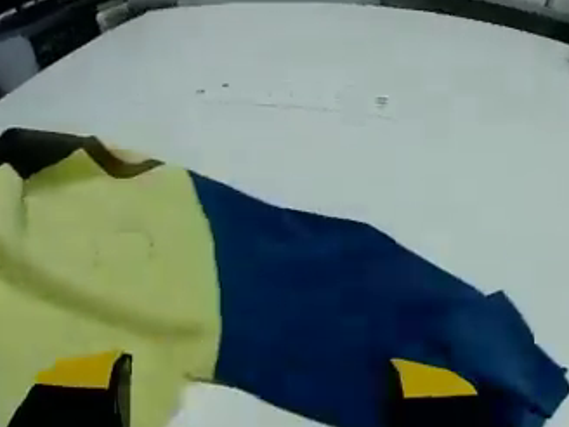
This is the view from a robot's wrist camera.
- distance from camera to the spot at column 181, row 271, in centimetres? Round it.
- That's 23 centimetres.
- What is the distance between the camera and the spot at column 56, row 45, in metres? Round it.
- Its depth is about 1.70 metres.
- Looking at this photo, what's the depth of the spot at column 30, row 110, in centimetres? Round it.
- Around 49 centimetres.
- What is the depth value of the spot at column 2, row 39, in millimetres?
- Roughly 1484 millimetres.
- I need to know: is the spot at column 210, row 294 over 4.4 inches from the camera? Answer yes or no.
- yes
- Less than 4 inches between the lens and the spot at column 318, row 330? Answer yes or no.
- no
